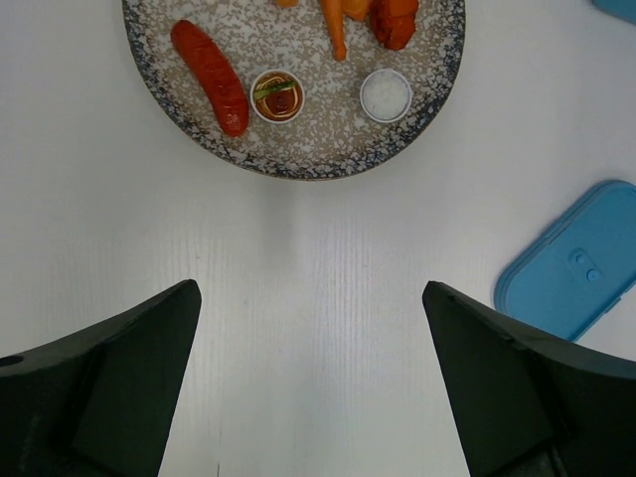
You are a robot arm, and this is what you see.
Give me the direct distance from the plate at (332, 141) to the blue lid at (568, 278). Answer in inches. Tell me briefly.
About 10.3 in, straight-line.

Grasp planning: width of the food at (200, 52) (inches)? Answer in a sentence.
I'd say 1.1 in.

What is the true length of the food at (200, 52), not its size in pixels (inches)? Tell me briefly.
Estimated 3.6 in.

